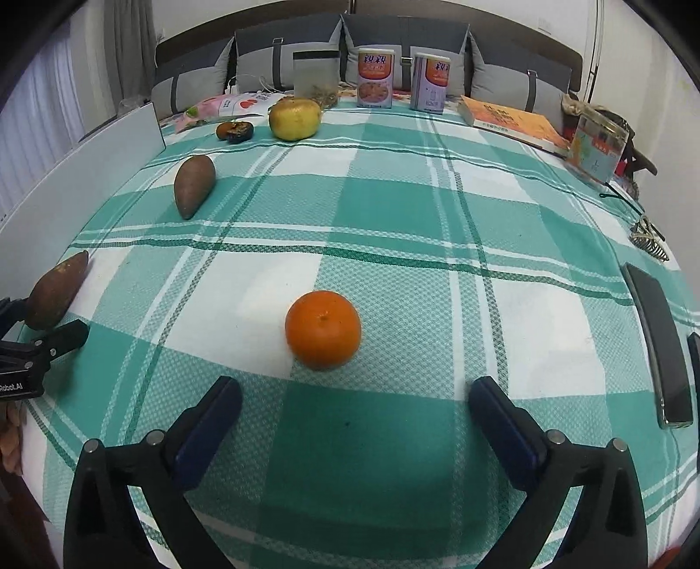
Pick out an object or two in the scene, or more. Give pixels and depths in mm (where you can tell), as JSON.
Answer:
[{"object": "clear jar", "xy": [316, 77]}, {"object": "black phone", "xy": [661, 342]}, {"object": "box", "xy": [597, 147]}, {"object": "book", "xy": [512, 121], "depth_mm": 350}, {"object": "yellow fruit", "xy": [294, 118], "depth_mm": 248}, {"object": "orange", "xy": [323, 329], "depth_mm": 102}]

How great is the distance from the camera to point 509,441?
0.228 ft

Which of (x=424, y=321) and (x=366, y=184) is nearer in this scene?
(x=424, y=321)

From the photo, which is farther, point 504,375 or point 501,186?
point 501,186

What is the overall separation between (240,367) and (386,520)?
9.1cm

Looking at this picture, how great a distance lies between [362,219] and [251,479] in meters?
0.164

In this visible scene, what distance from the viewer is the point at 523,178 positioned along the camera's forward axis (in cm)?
23.9

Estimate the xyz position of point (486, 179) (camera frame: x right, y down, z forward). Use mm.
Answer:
(133, -122, 227)

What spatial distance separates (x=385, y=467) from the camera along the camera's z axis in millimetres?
90

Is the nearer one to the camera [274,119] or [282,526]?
[282,526]

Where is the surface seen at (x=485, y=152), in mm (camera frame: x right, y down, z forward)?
(170, -191, 279)

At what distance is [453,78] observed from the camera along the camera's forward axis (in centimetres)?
84.8

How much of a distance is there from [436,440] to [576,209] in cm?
29.1

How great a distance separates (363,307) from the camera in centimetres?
13.5

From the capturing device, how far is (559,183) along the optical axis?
249 mm

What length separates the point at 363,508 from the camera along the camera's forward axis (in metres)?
0.080

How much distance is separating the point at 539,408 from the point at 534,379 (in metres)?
0.016

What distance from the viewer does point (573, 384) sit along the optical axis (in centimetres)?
10.4
